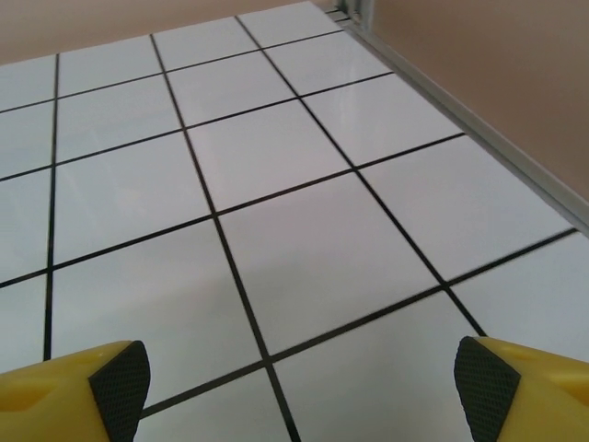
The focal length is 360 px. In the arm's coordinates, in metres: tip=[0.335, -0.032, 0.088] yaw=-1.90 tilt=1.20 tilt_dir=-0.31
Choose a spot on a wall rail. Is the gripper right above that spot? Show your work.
Wall rail: pixel (479, 124)
Going straight down, the gripper lands at: (313, 432)
Gap right in the image ≈ 0.139 m
Gap up in the image ≈ 0.208 m
Image right, in the arm's axes = (cos(yaw), sin(yaw)) = (cos(-1.90), sin(-1.90)) = (-0.323, -0.946)
Image up, in the arm's axes = (-sin(yaw), cos(yaw)) = (0.946, -0.323)
Move = gap right × image right + gap up × image up = 0.139 × (-0.323, -0.946) + 0.208 × (0.946, -0.323) = (0.152, -0.199) m
Goal = tip + move = (0.335, -0.032) + (0.152, -0.199) = (0.487, -0.231) m
Length of the move = √(0.152² + (-0.199)²) = 0.250 m
Lined up (within 0.02 m)? 0.250 ≥ 0.02, so no
